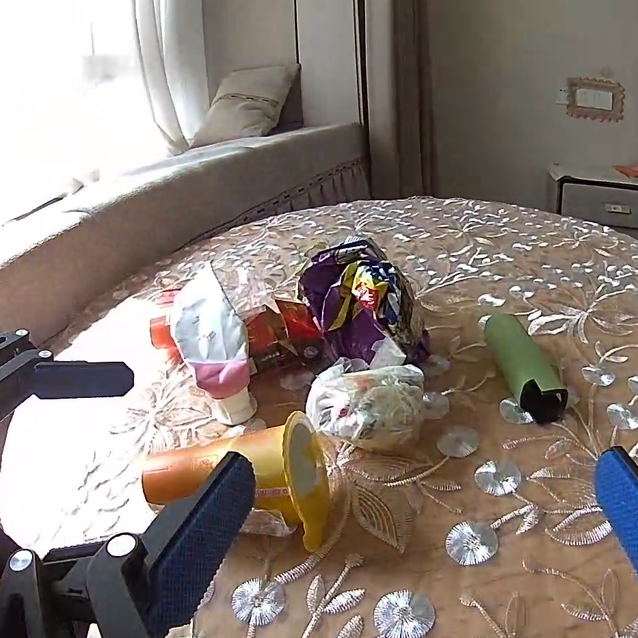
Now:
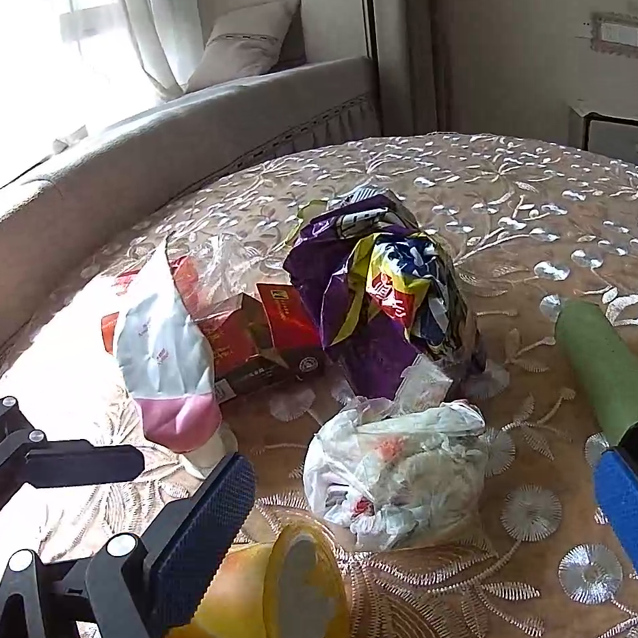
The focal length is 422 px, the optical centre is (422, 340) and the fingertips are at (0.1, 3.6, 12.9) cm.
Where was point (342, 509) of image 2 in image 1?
[330, 421]
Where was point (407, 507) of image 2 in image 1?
[371, 411]
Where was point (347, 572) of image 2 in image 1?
[330, 472]
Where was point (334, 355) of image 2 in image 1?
[329, 339]
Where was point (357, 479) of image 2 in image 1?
[341, 398]
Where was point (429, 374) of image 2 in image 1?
[390, 351]
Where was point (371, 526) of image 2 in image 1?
[348, 422]
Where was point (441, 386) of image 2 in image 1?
[399, 359]
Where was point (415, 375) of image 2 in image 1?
[381, 351]
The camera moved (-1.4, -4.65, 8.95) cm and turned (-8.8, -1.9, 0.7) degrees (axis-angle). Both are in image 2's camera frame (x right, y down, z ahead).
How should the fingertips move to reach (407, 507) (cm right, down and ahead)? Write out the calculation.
Match in image 1: (371, 411)
Lens distortion: small
Without the rotation = (371, 411) rotated by (8.8, 1.9, -0.7) degrees = (386, 346)
Disparity in y = 346 - 507 = -161 px
Pixels from centre = 346 - 340 = 6 px
Depth = (focal length * move down - pixels from centre * move ahead) / disparity = (422 * (-4.65) - 6 * 8.95) / (-161) = (-1962.3 - 53.7) / (-161) = -2016 / (-161) = 12.5 cm
Right of the camera: about -0.5 cm
Down from the camera: about 5.2 cm
Offset = (right, down, depth) - fingertips = (-0.5, 5.2, 12.5) - (0.1, 3.6, 12.9) = (-0.6, 1.6, -0.4) cm
Between the fingers? maybe
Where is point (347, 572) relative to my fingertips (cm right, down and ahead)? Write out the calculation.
Match in image 1: (330, 472)
Lens distortion: too large to triangulate
Depth: about 13.6 cm
Right of the camera: about -2.8 cm
Down from the camera: about 8.5 cm
Offset = (right, down, depth) - fingertips = (-2.8, 8.5, 13.6) - (0.1, 3.6, 12.9) = (-2.9, 4.9, 0.7) cm
Between the fingers? no
